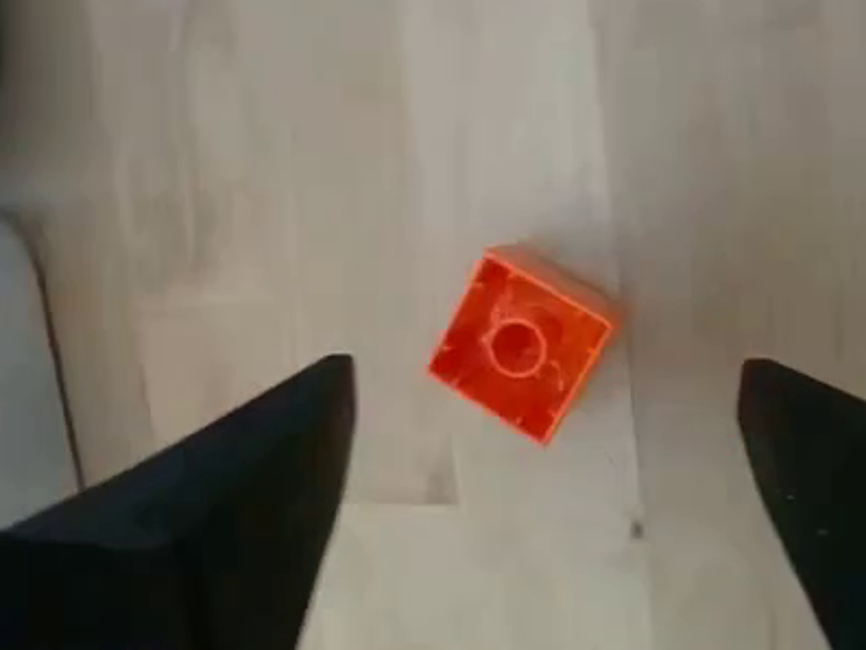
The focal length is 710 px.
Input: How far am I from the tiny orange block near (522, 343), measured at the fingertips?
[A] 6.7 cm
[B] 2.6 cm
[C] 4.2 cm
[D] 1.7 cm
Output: C
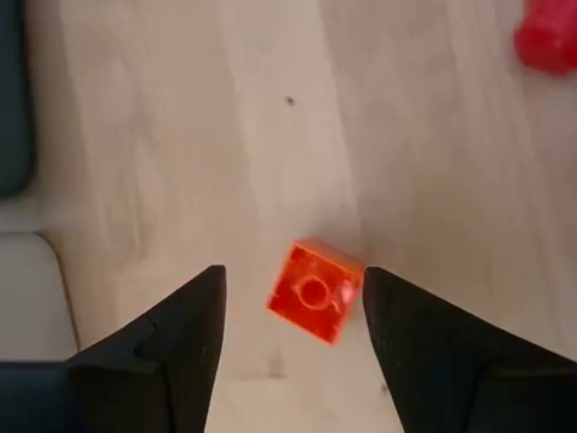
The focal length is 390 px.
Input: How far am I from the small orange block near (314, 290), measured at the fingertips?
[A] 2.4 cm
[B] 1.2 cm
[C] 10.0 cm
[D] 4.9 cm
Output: D
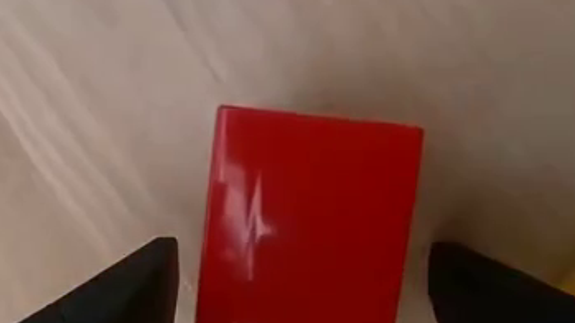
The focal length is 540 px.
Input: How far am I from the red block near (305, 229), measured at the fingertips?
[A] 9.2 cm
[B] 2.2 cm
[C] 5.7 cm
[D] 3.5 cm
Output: D
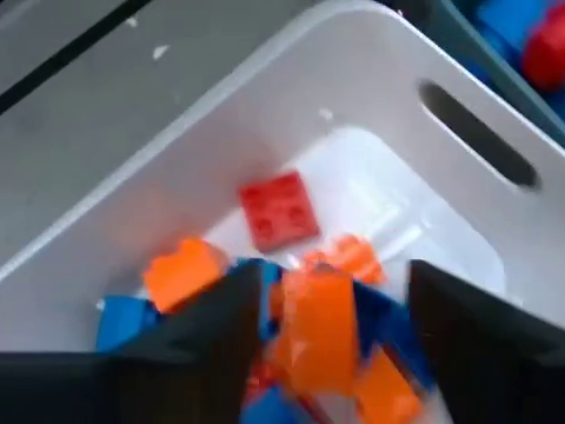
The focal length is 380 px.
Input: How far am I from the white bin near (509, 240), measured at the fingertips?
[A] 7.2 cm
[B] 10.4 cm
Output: B
